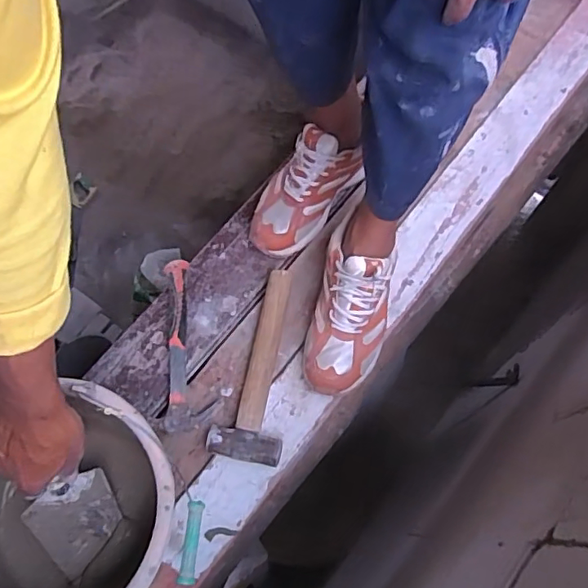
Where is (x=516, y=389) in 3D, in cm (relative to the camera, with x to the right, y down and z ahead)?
(47.7, 21.0, 113.1)

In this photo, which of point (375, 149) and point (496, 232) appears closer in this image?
point (375, 149)

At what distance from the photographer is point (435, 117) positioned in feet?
1.862

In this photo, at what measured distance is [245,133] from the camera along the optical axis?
7.780ft

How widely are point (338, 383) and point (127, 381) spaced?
318 mm

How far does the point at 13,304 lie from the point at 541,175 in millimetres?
1029

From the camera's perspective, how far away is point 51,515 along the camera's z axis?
0.587 m

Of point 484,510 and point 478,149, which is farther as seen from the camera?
point 478,149

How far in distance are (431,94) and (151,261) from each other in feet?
3.883

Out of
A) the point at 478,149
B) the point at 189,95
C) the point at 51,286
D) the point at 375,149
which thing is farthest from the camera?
the point at 189,95

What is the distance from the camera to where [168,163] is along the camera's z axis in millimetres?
2320

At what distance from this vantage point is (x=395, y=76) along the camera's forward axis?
0.547m

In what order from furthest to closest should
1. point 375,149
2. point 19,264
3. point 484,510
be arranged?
point 484,510 > point 375,149 > point 19,264

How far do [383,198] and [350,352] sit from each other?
21.3 cm

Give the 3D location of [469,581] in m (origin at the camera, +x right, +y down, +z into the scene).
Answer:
(0.198, 0.325, 0.569)

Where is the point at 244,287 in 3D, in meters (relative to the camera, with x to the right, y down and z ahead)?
(-0.081, -0.007, 0.850)

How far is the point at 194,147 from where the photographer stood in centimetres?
237.9

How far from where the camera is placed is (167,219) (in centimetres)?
224.8

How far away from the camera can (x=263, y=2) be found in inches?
23.66

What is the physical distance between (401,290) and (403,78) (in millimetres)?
360

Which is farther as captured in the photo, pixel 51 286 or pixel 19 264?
pixel 51 286

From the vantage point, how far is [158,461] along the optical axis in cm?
54.4

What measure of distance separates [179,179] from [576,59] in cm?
164.0
